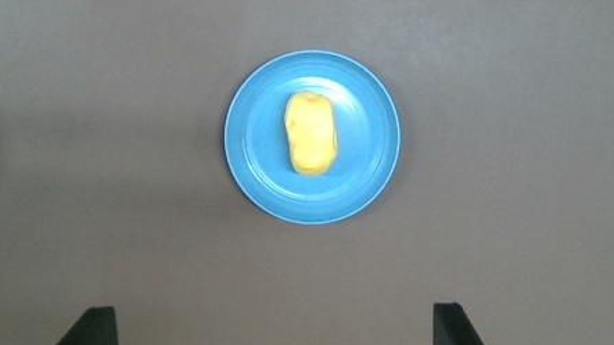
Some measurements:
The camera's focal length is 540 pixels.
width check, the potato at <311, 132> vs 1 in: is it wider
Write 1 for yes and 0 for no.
1

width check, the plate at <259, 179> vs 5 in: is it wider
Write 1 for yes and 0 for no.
1

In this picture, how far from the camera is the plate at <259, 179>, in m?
0.619 m

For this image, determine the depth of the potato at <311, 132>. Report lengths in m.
0.575 m

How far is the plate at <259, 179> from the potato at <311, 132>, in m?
0.092 m

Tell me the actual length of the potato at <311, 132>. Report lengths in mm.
89 mm

